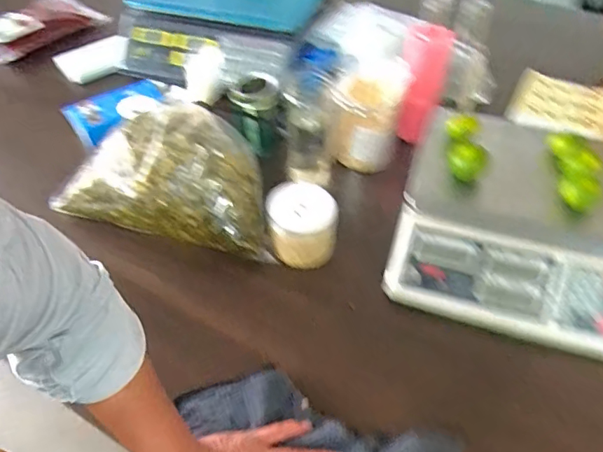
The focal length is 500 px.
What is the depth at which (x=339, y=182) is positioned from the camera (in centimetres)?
78.0

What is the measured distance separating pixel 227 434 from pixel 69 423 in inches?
33.49

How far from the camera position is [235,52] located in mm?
886

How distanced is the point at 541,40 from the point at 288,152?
812 mm

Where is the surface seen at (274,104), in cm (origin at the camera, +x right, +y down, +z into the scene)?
(-4.0, -18.2, 75.4)

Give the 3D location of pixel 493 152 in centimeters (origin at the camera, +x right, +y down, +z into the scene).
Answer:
(24.4, -9.3, 63.8)

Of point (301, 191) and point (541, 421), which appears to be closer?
point (541, 421)

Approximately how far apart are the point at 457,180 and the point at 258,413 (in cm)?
35.6

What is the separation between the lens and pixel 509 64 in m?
1.24

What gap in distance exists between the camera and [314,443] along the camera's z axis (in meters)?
0.50

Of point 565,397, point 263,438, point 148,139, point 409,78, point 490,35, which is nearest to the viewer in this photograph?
point 263,438

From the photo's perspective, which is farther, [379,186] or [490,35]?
[490,35]

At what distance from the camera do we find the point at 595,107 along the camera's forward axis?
0.85 meters

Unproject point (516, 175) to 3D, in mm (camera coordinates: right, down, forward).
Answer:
(266, -62, 620)

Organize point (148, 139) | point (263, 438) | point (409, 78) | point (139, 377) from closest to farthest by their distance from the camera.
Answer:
point (139, 377), point (263, 438), point (148, 139), point (409, 78)

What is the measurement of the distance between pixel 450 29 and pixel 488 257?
311 mm

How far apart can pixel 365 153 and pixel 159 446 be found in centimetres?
49.5

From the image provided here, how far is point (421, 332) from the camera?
1.980 feet

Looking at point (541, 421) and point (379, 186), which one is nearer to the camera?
point (541, 421)

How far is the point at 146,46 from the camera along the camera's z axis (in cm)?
91.7

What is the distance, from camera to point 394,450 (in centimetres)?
49.6

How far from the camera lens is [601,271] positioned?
557 millimetres

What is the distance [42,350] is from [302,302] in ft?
1.10
